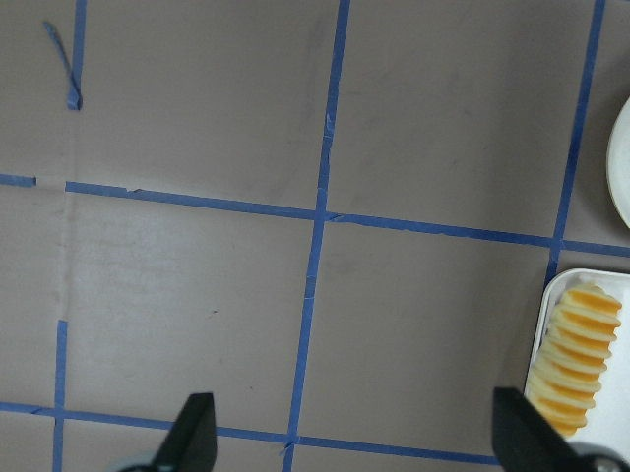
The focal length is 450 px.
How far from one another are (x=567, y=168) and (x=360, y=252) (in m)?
0.217

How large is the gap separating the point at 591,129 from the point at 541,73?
0.073 metres

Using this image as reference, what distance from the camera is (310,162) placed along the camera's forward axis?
0.441m

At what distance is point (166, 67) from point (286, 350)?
0.987ft

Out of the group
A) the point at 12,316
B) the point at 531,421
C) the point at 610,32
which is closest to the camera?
the point at 531,421

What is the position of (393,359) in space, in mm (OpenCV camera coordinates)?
(74, 131, 469)

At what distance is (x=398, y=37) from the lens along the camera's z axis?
0.425 m

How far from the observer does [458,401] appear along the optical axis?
1.561 feet

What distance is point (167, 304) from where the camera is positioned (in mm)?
460

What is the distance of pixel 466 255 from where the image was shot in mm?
455

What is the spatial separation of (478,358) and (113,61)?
46.4cm

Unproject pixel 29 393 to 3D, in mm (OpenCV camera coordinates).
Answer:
(-305, 168, 472)

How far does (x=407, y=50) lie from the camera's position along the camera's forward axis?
42.7cm

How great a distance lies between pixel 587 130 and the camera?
1.436 feet

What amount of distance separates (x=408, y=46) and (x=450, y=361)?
31.5 centimetres

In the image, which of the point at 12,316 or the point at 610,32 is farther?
the point at 12,316

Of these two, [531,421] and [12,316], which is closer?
[531,421]

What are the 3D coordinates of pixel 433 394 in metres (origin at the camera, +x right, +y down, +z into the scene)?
(0.117, 0.169, 0.475)

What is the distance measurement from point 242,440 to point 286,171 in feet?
0.939

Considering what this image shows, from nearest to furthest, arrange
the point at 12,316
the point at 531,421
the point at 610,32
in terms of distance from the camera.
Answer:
1. the point at 531,421
2. the point at 610,32
3. the point at 12,316

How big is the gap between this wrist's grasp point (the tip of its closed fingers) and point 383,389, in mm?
335

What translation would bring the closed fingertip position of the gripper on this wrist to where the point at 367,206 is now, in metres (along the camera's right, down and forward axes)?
(0.035, -0.086, 0.288)

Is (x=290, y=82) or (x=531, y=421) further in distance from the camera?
(x=290, y=82)

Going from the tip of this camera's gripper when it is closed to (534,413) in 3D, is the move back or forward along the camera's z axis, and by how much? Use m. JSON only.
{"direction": "back", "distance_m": 0.033}

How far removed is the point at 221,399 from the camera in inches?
18.68

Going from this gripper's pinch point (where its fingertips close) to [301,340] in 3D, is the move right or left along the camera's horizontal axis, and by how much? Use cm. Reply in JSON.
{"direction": "left", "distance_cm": 3.1}

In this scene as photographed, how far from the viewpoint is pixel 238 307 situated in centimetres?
46.1
